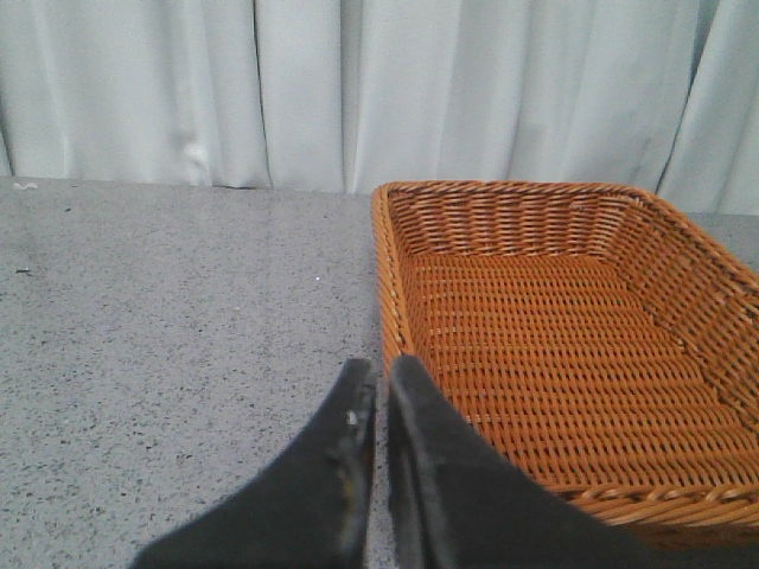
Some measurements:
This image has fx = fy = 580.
The distance from the fingertips to the brown basket at 578,319 is 337 mm.
